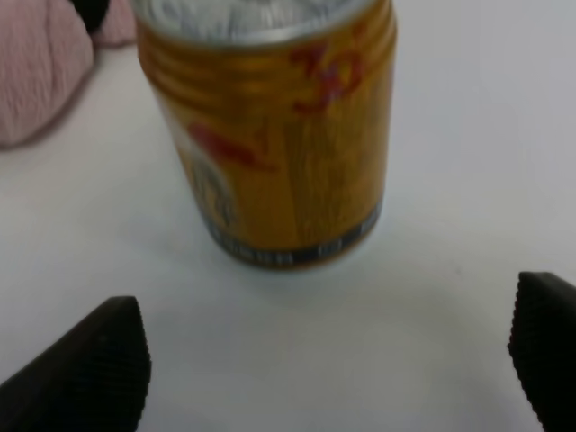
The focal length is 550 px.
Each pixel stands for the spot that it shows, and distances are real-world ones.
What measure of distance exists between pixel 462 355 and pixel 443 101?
10.8cm

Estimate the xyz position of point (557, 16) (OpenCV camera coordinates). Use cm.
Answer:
(11.9, -8.9, 24.6)

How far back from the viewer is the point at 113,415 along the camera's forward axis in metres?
0.10

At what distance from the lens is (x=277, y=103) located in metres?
0.12

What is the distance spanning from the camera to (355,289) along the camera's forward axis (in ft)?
0.56

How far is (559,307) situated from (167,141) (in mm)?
158

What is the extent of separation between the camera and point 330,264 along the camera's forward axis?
175mm

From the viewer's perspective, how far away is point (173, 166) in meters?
0.21

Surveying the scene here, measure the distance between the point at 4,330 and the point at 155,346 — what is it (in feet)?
0.16

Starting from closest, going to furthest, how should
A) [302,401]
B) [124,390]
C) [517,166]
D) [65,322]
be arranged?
[124,390]
[302,401]
[65,322]
[517,166]

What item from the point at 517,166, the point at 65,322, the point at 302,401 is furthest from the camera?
the point at 517,166

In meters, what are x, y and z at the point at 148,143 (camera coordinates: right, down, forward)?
(-0.055, -0.028, 0.215)

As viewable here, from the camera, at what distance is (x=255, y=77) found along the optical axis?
111 mm

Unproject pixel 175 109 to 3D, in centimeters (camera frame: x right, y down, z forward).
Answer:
(-2.6, -2.4, 12.6)

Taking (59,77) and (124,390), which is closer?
(124,390)

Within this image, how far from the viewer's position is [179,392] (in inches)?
6.06

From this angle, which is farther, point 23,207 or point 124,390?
point 23,207

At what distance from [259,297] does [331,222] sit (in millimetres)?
35

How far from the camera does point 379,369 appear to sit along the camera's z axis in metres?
0.15

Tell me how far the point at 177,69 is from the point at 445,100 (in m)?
0.14

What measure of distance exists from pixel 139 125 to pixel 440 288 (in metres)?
0.13

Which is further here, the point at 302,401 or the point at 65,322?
the point at 65,322

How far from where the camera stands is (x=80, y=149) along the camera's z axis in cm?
21.4
